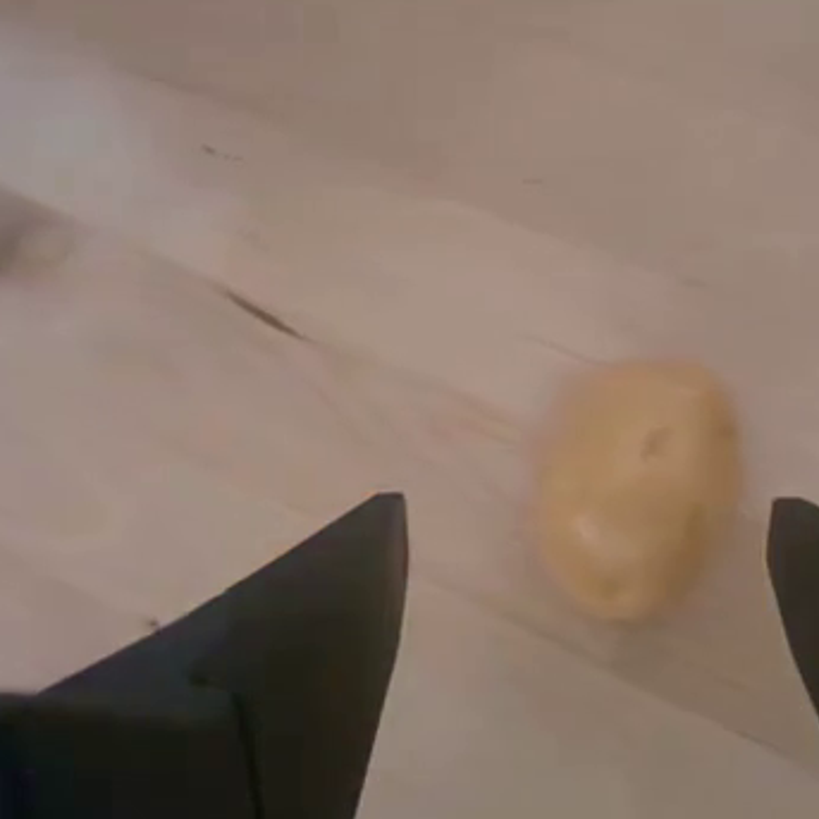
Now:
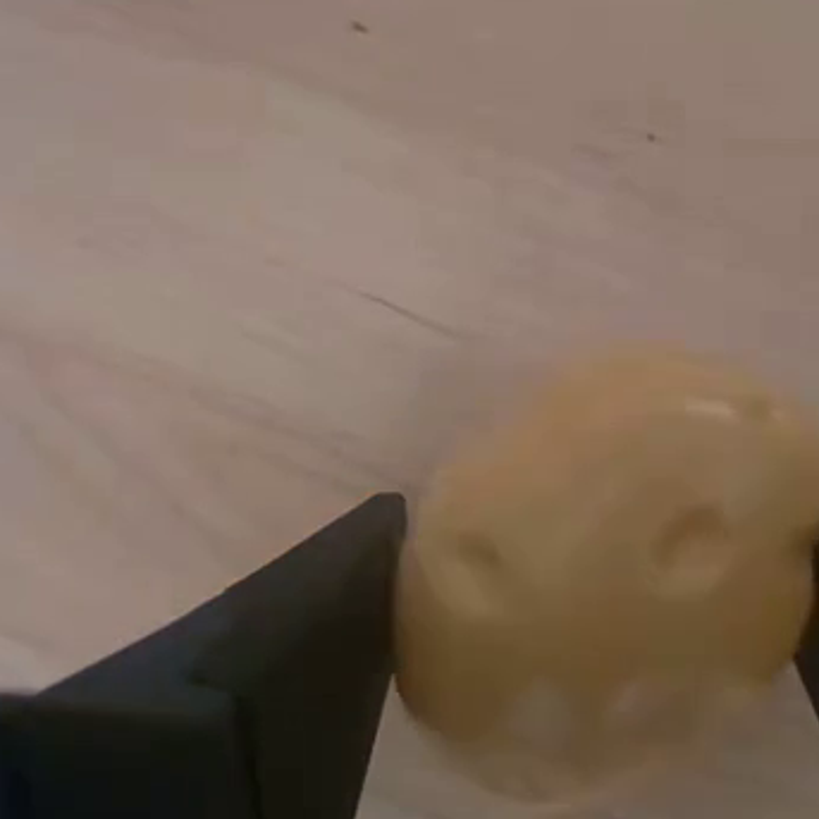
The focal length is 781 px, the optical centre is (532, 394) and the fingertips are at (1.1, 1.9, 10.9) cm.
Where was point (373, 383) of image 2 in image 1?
[532, 384]
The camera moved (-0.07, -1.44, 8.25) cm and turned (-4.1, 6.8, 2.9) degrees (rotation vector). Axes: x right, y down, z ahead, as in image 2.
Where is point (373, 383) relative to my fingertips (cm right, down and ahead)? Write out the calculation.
Match in image 1: (532, 384)
Lens distortion: small
Without the rotation = (532, 384) rotated by (4.1, -6.8, -2.9) degrees = (437, 330)
Disparity in x = 437 - 373 = 64 px
Pixels from centre = 437 - 532 = -95 px
Depth = (focal length * move right - pixels from centre * move ahead) / disparity = (781 * (-0.07) - (-95) * 8.25) / 64 = (-54.67 - (-783.75)) / 64 = 729.08 / 64 = 11.4 cm
Right of the camera = (x - centre x) * depth / focal length = (373 - 532) * 11.4 / 781 = -2.3 cm
Down from the camera = (y - centre y) * depth / focal length = (383 - 394) * 11.4 / 781 = -0.2 cm
From the fingertips = (right, down, depth) - fingertips = (-2.3, -0.2, 11.4) - (1.1, 1.9, 10.9) = (-3.4, -2.1, 0.5) cm
Would closing now pinch that exact spot? maybe
